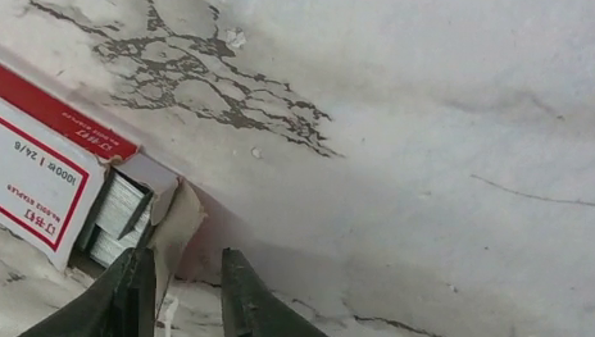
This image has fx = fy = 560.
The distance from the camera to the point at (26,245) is 16.9 centimetres.
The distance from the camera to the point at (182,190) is 15.2 centimetres.
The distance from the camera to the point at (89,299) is 9.9 centimetres.
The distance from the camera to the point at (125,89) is 14.9 centimetres.
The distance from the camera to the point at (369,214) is 14.7 centimetres.
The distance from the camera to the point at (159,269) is 15.1 centimetres.
